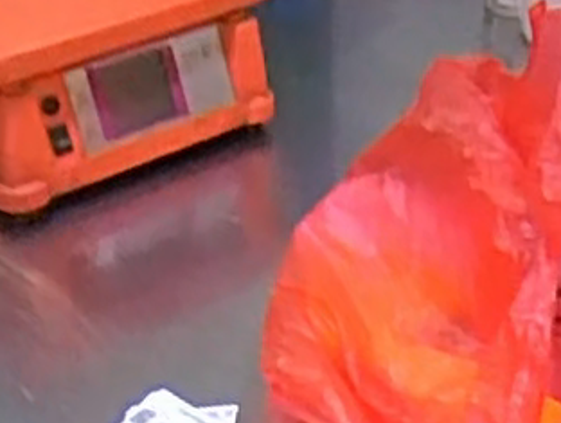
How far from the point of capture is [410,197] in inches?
28.08

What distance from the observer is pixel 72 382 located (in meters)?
0.724

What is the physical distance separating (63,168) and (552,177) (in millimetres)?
429

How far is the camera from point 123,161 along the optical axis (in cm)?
94.0

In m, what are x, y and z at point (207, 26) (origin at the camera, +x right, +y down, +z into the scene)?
(-0.057, -0.146, 0.970)

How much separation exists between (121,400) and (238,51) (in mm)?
376

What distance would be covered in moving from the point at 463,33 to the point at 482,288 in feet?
2.204

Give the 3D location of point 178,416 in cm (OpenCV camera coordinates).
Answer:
(-5.5, 11.1, 66.3)

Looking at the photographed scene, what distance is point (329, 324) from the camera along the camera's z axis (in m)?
0.675

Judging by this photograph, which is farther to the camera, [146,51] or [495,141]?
[146,51]

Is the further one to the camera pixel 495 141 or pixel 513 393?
pixel 495 141

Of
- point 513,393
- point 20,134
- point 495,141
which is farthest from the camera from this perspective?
point 20,134

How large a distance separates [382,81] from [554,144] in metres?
0.467

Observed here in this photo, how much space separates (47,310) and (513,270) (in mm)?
328

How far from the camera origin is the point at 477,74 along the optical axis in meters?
0.736

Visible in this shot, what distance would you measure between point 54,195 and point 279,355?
0.323 metres

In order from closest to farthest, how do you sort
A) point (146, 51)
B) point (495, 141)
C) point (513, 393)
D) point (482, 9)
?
point (513, 393) < point (495, 141) < point (146, 51) < point (482, 9)

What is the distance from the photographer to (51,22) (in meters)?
1.152

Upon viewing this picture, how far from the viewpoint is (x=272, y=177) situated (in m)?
1.000

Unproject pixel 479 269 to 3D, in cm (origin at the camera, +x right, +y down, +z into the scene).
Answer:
(10.6, 3.1, 65.0)

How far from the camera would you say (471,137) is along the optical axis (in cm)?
66.6

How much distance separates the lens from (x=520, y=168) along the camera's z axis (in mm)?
641
